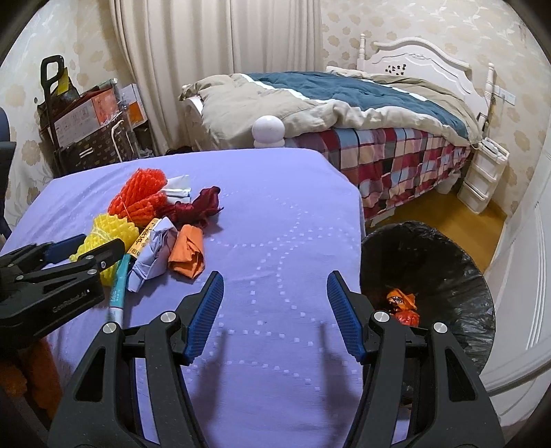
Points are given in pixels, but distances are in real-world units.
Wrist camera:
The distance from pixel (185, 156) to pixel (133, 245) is 9 in.
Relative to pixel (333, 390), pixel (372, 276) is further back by 9 in.
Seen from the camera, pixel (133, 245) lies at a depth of 6 in.
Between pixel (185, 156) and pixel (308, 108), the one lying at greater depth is pixel (308, 108).
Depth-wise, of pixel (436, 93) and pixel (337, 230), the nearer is pixel (337, 230).
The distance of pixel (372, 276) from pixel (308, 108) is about 14 in.
